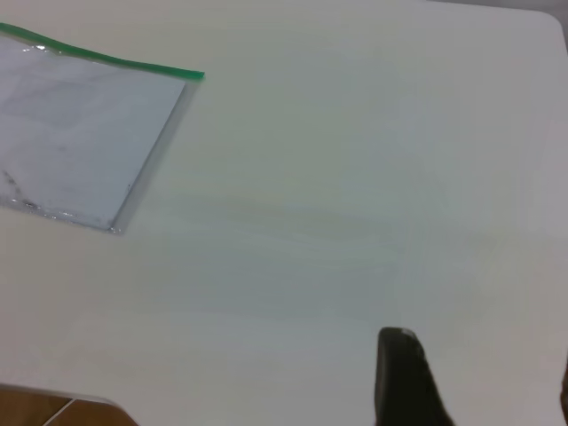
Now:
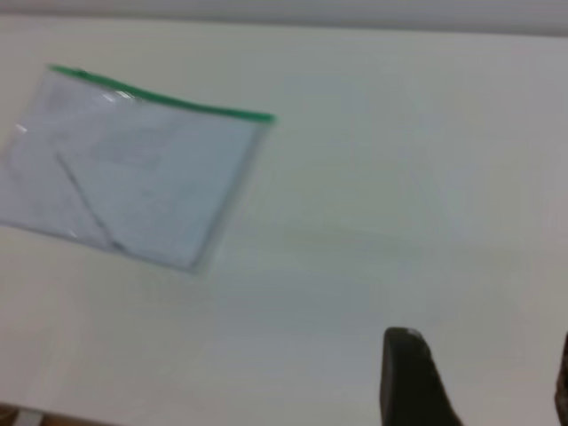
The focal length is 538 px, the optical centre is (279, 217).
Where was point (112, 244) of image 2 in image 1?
[22, 203]
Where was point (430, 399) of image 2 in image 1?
on the gripper
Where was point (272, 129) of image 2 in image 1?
[203, 87]
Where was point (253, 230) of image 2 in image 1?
[177, 191]
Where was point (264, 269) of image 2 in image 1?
[188, 231]
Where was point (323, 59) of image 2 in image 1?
[254, 20]
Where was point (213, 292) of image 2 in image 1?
[132, 254]
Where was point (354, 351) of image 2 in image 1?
[276, 311]
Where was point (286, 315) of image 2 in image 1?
[208, 277]
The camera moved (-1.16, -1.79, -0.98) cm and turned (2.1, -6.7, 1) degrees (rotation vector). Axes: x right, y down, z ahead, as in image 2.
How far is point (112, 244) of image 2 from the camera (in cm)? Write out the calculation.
In image 1: (22, 203)
Lens distortion: small
Without the rotation = (22, 203) rotated by (-2.1, 6.7, -1) degrees = (96, 227)
Shift in y = 227 − 244 = -17 px
Pixels from centre = 227 − 217 = 10 px
Depth = (focal length × move down − pixels from centre × move ahead) / shift = (538 × (-1.79) − 10 × (-0.98)) / (-17) = (-963.02 − (-9.8)) / (-17) = -953.22 / (-17) = 56.1 cm
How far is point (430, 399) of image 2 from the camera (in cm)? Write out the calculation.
In image 1: it moves with the camera, so can't triangulate
Depth by eye ≈ 9.4 cm
